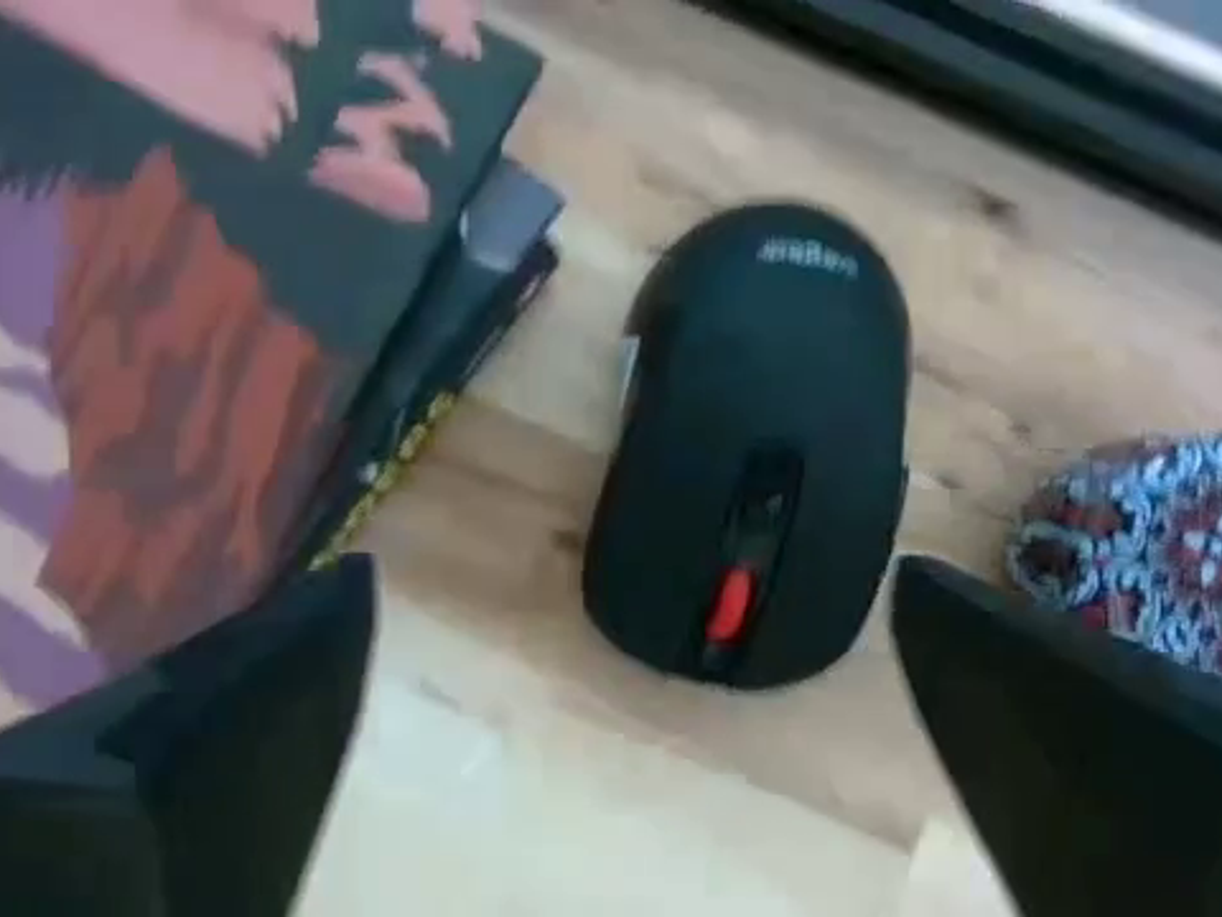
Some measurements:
If the black computer mouse were pushed straight away from the patterned ball, which way would it move from the camera's view, left or right?
A. right B. left
B.

If the black computer mouse were turned to face away from the book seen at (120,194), which way would it face in the image, right or left?
A. left B. right
B.

If this photo were printed on thin paper and held up to a light, would the patterned ball look to the left or right of the book when seen from the back?
A. right B. left
B.

